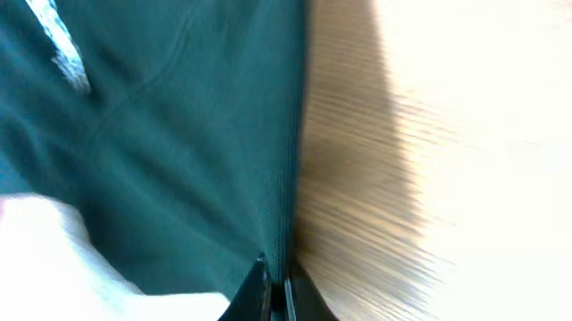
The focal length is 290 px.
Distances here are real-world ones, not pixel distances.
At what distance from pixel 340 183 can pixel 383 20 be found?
65mm

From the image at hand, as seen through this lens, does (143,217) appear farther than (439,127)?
Yes

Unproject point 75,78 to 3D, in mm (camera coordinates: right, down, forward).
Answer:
(-127, -50, 176)

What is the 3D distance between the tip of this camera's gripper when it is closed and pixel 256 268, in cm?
1.9

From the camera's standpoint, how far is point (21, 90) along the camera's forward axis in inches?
7.65

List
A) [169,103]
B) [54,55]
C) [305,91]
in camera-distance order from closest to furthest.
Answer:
[305,91] < [169,103] < [54,55]

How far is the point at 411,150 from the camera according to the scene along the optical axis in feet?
0.359

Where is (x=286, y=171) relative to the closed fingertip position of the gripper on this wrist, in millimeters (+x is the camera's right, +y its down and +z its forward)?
(2, -30, 34)

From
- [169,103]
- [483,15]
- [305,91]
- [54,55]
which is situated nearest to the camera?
[483,15]

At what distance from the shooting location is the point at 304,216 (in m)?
0.131

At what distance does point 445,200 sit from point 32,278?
0.289 meters

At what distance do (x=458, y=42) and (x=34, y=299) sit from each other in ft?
1.057

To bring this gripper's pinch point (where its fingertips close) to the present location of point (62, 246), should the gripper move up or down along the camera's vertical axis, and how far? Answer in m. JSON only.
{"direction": "down", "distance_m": 0.026}

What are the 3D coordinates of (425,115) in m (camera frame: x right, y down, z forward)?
(0.052, -0.016, 0.106)

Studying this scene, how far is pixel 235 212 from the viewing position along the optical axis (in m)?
0.143

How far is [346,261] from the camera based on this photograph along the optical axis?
0.125 m

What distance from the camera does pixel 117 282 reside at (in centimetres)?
18.6

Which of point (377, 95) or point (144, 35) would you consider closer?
point (377, 95)

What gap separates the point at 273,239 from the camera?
13.2 centimetres

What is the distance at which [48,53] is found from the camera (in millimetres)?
182

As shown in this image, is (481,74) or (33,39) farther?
(33,39)

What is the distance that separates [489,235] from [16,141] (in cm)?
28.1

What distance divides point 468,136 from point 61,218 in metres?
0.243

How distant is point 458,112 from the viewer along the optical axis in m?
0.102

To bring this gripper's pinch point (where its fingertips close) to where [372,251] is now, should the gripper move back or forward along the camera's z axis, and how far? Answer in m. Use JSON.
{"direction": "forward", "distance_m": 0.025}

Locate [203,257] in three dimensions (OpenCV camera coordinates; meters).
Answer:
(-0.042, 0.052, 0.153)

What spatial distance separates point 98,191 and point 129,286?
0.064 metres
